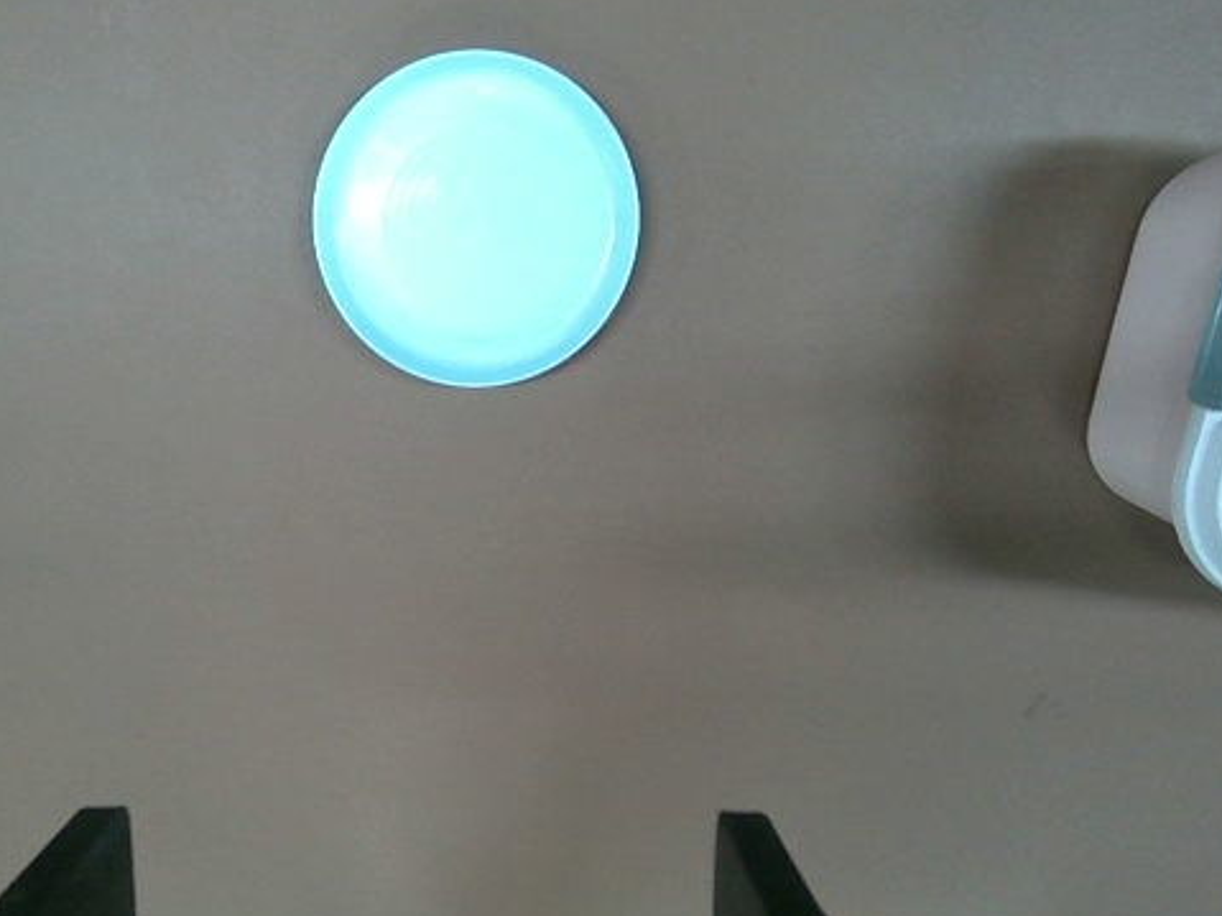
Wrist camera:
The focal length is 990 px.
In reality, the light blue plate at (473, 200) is 18.5 centimetres wide.
